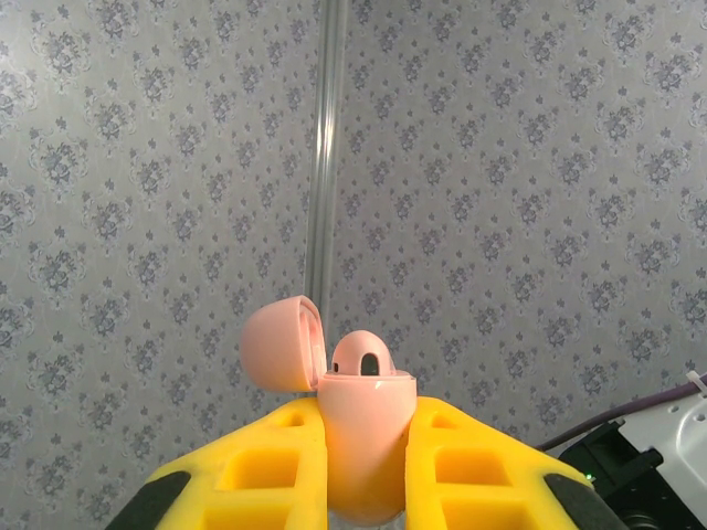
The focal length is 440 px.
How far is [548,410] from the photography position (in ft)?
2.308

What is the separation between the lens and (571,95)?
26.73 inches

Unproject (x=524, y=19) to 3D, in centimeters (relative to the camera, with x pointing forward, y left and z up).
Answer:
(71.3, -27.5, 40.9)

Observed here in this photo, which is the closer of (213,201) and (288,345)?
(288,345)

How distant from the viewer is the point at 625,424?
307 millimetres

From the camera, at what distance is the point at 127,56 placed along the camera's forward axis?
0.579 metres

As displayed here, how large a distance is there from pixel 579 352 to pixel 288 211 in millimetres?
580

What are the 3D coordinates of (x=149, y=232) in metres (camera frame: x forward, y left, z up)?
(0.625, 0.303, 0.048)

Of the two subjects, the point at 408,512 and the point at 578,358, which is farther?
the point at 578,358

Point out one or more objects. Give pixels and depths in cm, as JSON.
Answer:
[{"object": "pale pink charging case", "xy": [366, 453], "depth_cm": 7.8}]

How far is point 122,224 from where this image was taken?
0.590 meters

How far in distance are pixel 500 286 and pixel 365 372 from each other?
70.1cm

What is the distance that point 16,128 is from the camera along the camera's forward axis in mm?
483

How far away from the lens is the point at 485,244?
75.6 centimetres

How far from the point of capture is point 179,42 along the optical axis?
25.26 inches

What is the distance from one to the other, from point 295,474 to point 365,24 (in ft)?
3.138

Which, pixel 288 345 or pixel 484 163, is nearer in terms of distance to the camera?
pixel 288 345

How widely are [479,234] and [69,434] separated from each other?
679 mm
